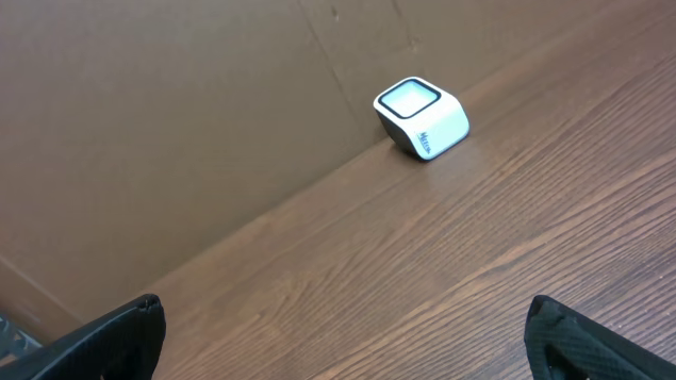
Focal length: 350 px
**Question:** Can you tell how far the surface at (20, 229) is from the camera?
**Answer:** 22.8 in

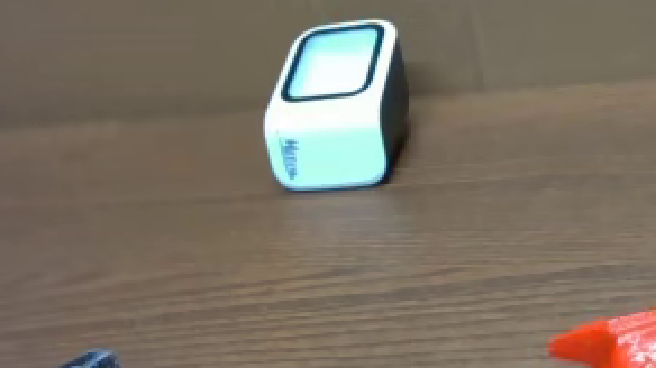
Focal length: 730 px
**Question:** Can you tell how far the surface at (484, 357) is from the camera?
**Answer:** 13.9 in

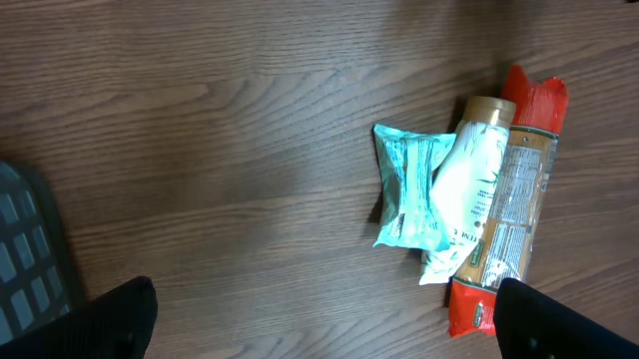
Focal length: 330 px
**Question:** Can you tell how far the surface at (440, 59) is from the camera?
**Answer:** 13.9 in

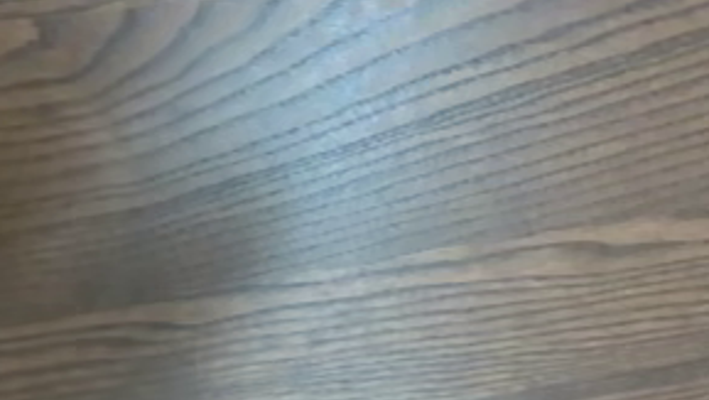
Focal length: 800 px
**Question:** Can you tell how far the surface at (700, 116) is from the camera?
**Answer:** 14.9 in

